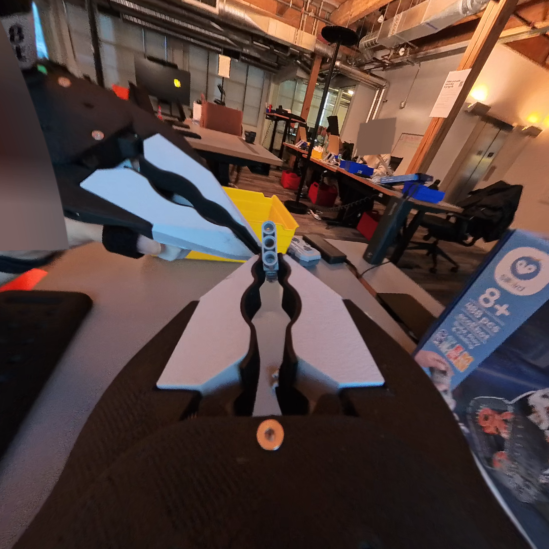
**Question:** From this vantage point, how far off is the surface at (184, 266)?
**Answer:** About 437 mm

**Question:** What's the z-distance of the surface at (77, 61) from the camera?
**Answer:** About 4929 mm

**Question:** Find the depth of the surface at (216, 105).
**Answer:** About 2332 mm

**Question:** In the actual world, the surface at (77, 61) is how far from the surface at (6, 344)?
**Answer:** About 7690 mm

**Question:** I wonder if the surface at (349, 240) is further away from the camera than the surface at (6, 344). (yes/no)
**Answer:** Yes

**Question:** Roughly how far is the surface at (188, 395) from the surface at (184, 266) in the actual scene?
**Answer:** About 405 mm

